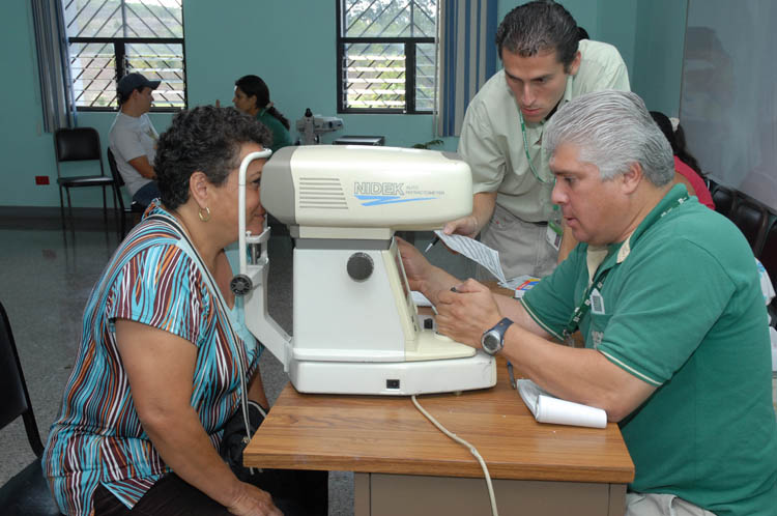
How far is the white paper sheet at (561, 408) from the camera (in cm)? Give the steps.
Endpoints: (516, 388), (606, 425)
Physical span ≈ 15.8 cm
Span in the image = sqrt((606 - 516)^2 + (425 - 388)^2) = 97 px
Focal length ≈ 700 px
Distance from the camera = focal length * physical span / span in the image = 700 * 15.8 / 97 = 114.0 cm
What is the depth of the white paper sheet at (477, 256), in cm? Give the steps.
Endpoints: (435, 230), (506, 281)
Physical span ≈ 22.3 cm
Span in the image = sqrt((506 - 435)^2 + (281 - 230)^2) = 87 px
Distance from the camera = focal length * physical span / span in the image = 700 * 22.3 / 87 = 179.4 cm
